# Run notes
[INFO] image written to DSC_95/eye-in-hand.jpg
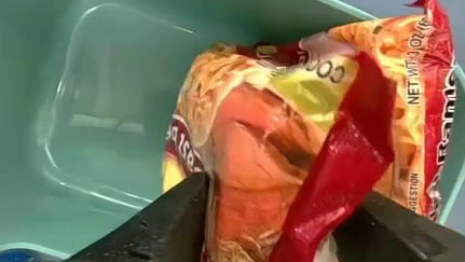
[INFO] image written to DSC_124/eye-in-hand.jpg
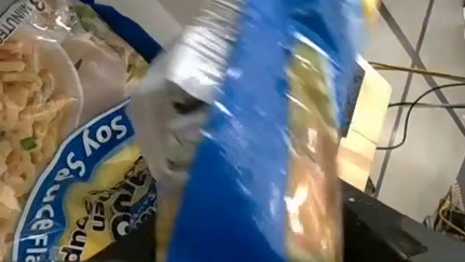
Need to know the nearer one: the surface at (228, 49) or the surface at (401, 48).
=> the surface at (228, 49)
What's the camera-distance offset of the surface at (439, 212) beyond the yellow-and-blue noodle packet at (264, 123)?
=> I'd say 287.8 cm.
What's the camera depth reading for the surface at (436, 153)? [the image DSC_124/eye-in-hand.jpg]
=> It's 285.0 cm away.
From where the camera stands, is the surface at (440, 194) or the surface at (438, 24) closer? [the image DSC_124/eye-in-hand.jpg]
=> The surface at (438, 24).
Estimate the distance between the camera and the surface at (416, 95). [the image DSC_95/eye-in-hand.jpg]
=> 8.7 cm or so.
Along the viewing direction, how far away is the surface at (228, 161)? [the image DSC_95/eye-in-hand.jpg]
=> It's about 8.7 cm away.
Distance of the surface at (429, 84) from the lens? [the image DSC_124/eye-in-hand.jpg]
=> 261.8 cm.
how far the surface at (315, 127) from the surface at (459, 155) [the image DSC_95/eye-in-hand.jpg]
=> 9.1 cm or so.
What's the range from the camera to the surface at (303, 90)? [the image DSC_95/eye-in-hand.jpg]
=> The surface at (303, 90) sits about 8.8 cm away.
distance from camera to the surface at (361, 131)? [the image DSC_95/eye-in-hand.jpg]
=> I'd estimate 7.4 cm.
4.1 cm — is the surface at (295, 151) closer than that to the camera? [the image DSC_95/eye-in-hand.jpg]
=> nope
